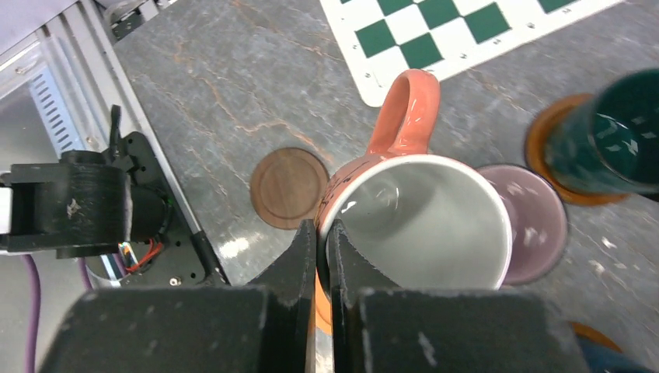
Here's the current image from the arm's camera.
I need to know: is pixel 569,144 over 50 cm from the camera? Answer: Nope
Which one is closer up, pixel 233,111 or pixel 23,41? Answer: Pixel 233,111
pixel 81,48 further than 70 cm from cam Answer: Nope
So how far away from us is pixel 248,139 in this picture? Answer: 38.6 cm
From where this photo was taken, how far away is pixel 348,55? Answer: 37.7 cm
